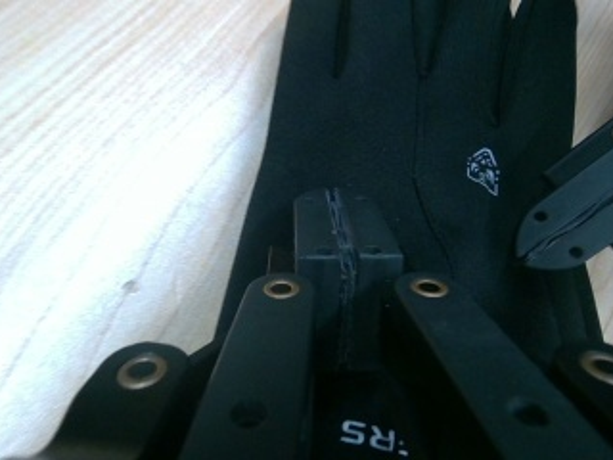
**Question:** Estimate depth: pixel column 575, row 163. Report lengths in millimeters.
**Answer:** 105

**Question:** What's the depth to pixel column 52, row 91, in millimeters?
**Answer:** 131

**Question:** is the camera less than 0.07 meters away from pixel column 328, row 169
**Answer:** no

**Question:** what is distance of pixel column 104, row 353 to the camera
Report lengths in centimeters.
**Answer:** 10.6

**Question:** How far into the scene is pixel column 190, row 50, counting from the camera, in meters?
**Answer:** 0.145

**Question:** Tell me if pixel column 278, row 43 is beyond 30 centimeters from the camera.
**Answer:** no

